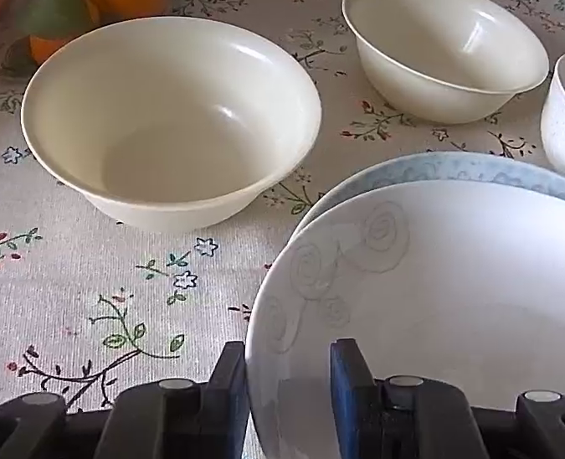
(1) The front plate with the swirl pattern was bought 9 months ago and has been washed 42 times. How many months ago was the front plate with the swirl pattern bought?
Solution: The front plate with the swirl pattern was bought 9 months ago.
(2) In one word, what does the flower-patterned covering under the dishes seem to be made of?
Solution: Fabric
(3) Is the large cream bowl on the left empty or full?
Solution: Empty and upright
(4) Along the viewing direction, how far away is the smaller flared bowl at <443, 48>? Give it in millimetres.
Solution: 352 millimeters
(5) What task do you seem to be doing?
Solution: I seem to be handling dishes on a table, with my gripper at the rim of a plate.
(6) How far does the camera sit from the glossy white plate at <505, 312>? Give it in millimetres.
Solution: 202 millimeters
